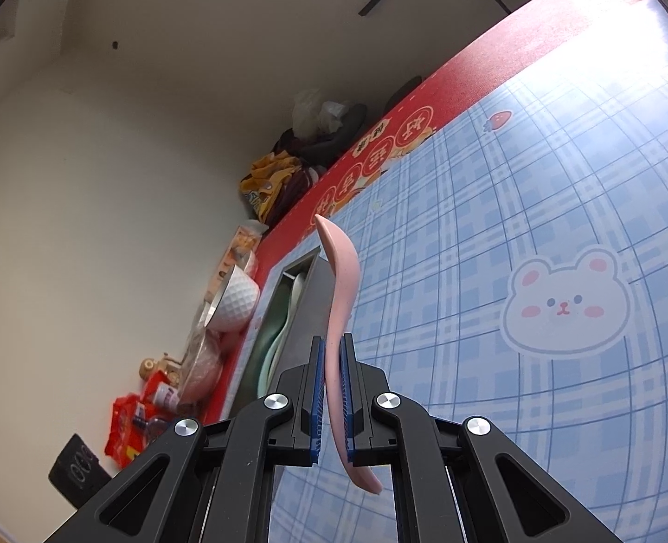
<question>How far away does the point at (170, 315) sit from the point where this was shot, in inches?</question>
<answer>31.4 in from the camera.</answer>
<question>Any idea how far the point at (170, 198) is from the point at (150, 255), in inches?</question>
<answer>The distance is about 9.6 in.</answer>
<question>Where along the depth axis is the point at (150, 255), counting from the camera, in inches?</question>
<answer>Close to 32.2 in.</answer>
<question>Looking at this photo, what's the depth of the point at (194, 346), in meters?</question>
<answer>Approximately 0.541 m.</answer>
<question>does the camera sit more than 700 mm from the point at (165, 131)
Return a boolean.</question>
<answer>True</answer>
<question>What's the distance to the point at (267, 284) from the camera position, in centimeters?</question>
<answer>Its depth is about 55.5 cm.</answer>
